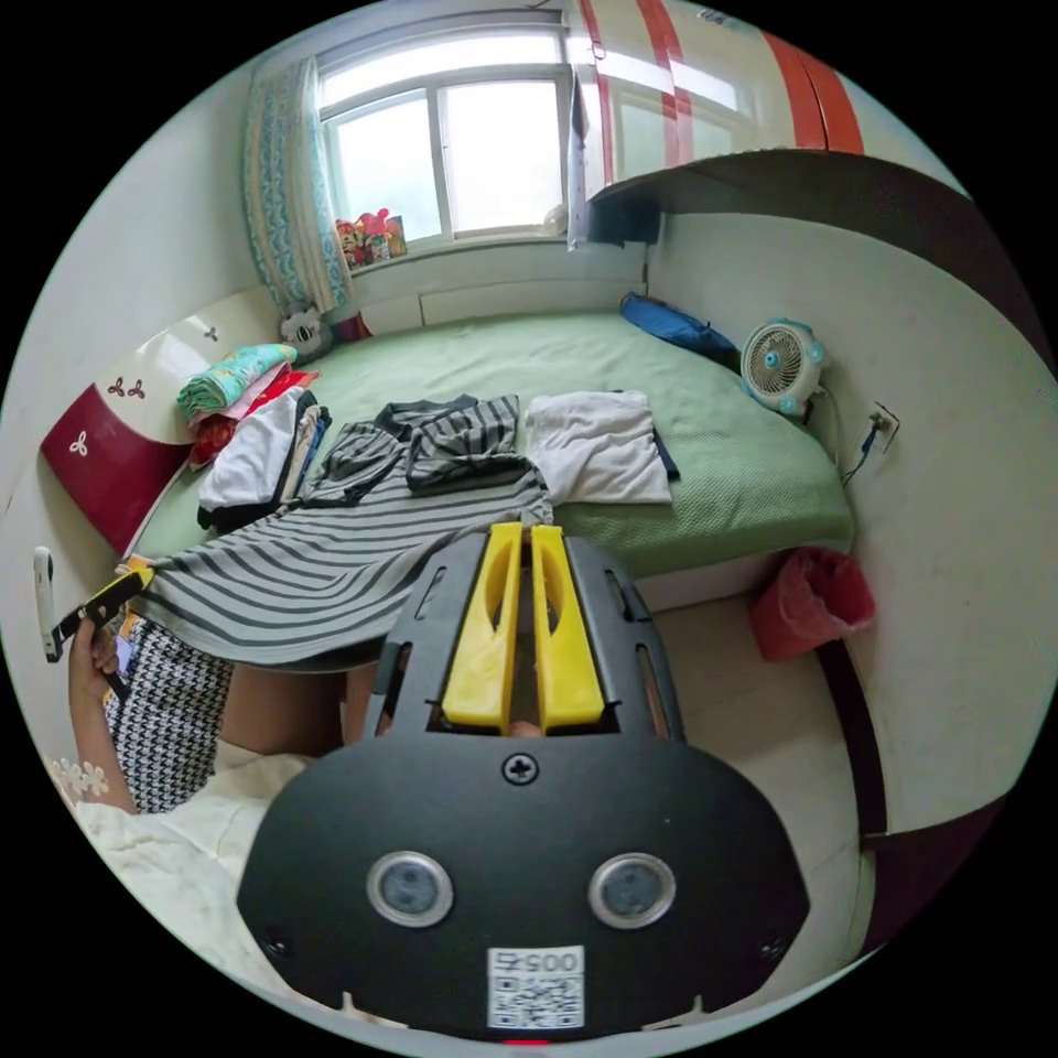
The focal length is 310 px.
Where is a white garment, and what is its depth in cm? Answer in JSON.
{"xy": [585, 446], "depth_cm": 55.0}
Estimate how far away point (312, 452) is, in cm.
66.8
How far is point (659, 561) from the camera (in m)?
0.529
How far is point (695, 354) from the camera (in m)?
0.996
